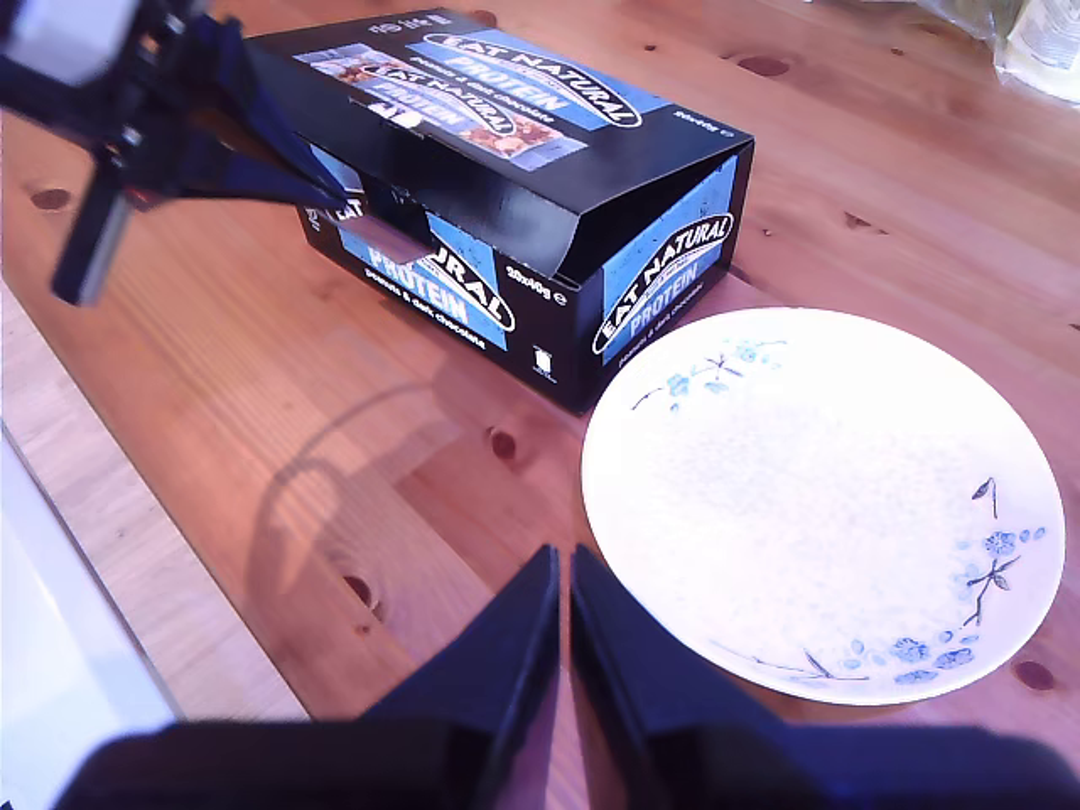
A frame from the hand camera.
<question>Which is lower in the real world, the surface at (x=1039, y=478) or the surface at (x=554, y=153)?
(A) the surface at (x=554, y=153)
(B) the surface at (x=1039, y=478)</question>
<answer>(B) the surface at (x=1039, y=478)</answer>
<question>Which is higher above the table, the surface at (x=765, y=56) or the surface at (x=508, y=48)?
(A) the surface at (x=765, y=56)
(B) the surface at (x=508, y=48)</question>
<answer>(B) the surface at (x=508, y=48)</answer>
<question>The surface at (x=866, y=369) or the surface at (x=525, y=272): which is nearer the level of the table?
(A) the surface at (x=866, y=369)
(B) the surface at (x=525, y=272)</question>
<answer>(A) the surface at (x=866, y=369)</answer>
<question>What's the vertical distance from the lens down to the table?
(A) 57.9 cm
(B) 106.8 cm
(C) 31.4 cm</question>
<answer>(C) 31.4 cm</answer>
